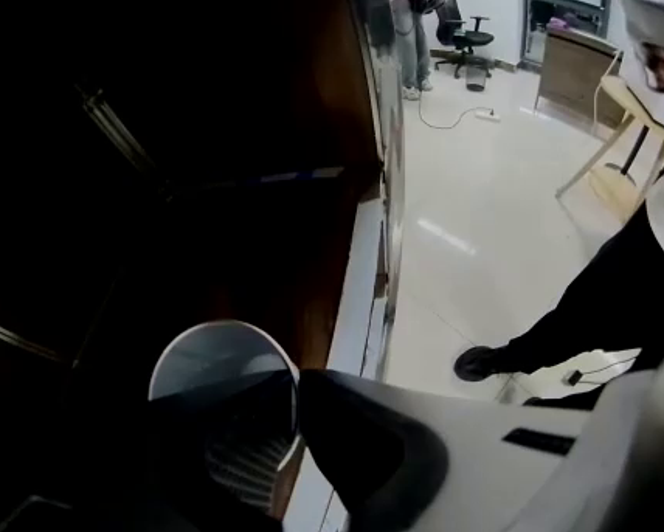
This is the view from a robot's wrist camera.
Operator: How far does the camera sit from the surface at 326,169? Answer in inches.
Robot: approx. 10.7 in
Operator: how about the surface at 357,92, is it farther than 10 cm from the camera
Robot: yes
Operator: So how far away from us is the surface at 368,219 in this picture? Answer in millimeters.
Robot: approx. 222 mm
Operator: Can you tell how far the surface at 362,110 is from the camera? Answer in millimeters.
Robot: approx. 211 mm
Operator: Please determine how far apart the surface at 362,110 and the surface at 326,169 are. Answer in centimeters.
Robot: approx. 8.3 cm
